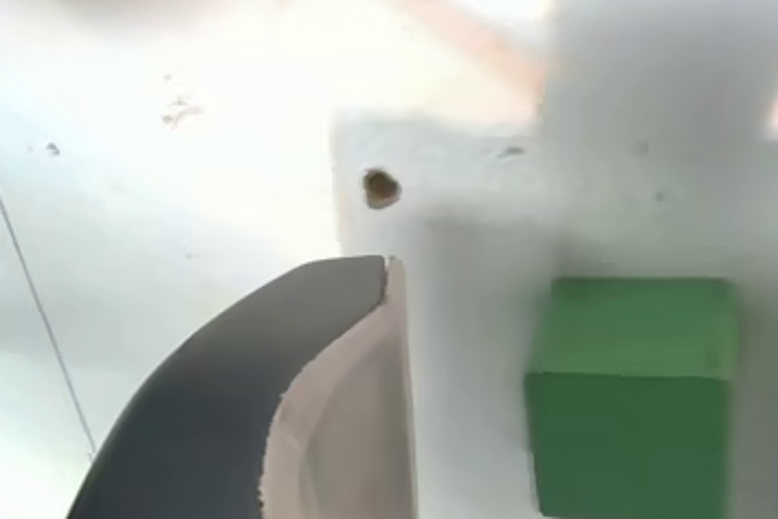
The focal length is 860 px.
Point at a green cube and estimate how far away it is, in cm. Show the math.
Pixel: (629, 381)
Endpoints: (527, 391), (730, 407)
Apparent size = √((730 - 527)² + (407 - 391)²) = 204 px
Physical size ≈ 3.9 cm
Distance from the camera = focal length × physical size / apparent size = 860 × 3.9 / 204 = 16.4 cm
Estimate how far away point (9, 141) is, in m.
0.23
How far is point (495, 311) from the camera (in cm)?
21.5
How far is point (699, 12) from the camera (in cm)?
16.3
